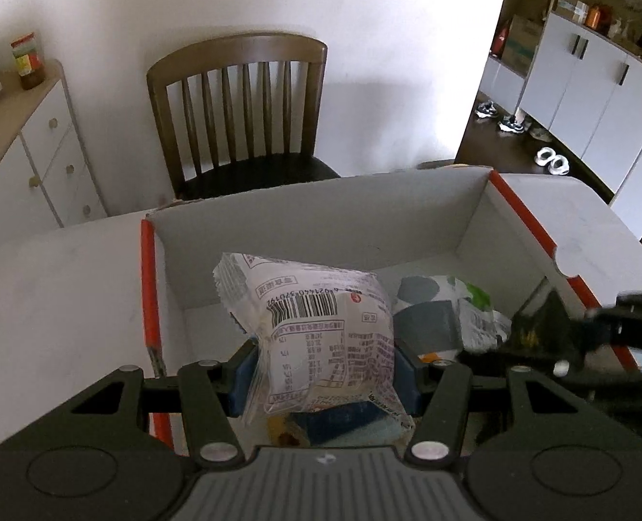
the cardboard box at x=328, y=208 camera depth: 0.259 metres.
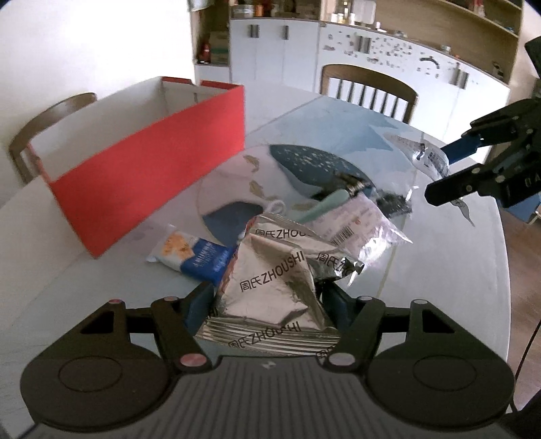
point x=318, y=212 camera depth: 0.266 metres.
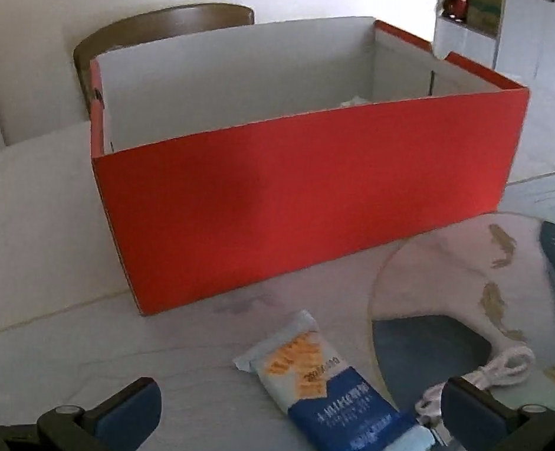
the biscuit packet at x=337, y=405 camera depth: 0.188 metres.
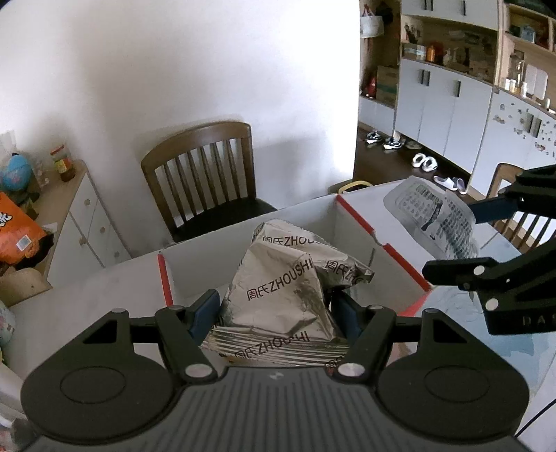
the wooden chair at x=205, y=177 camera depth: 1.053 metres.
